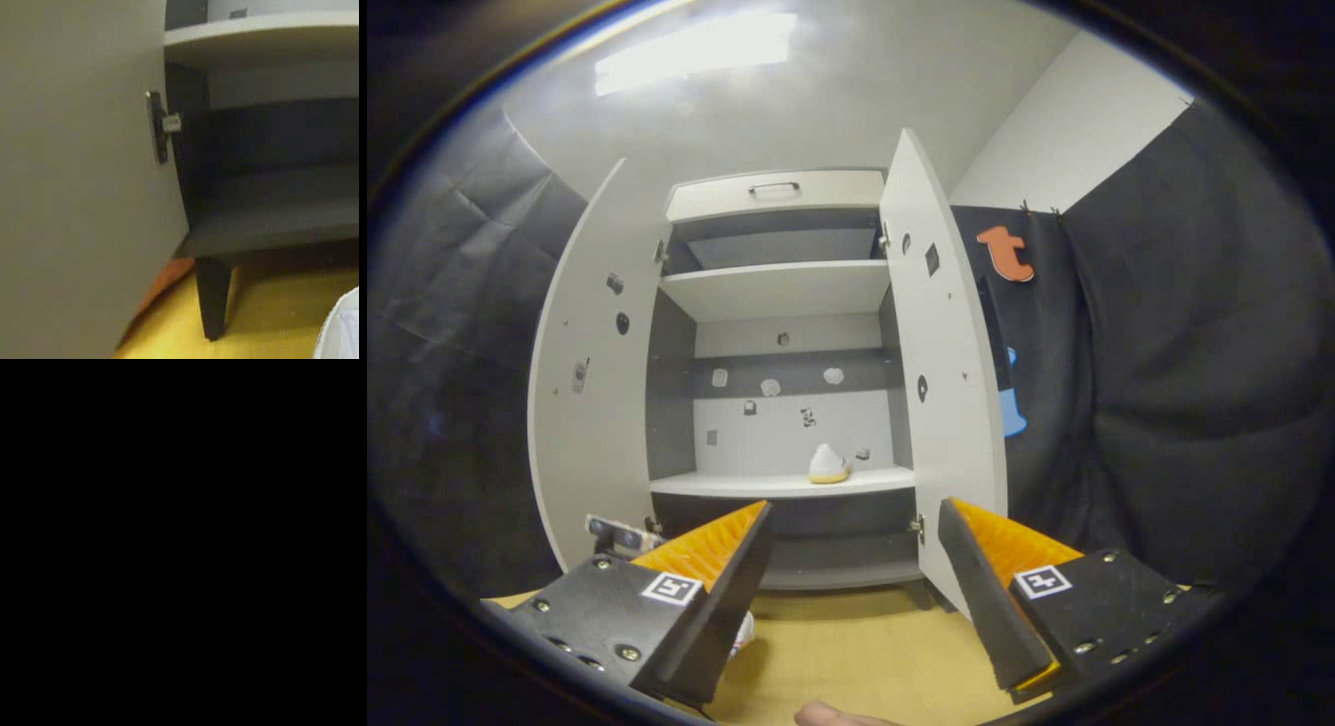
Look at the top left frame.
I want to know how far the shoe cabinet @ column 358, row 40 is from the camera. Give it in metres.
Approximately 0.285 metres.
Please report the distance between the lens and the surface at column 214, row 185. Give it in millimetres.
466 millimetres from the camera.
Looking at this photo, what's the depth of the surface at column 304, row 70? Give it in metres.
Approximately 0.459 metres.
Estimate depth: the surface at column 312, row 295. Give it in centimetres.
The surface at column 312, row 295 sits about 36.5 centimetres away.
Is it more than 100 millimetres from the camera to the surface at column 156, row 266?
Yes
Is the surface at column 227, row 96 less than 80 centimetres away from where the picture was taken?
Yes
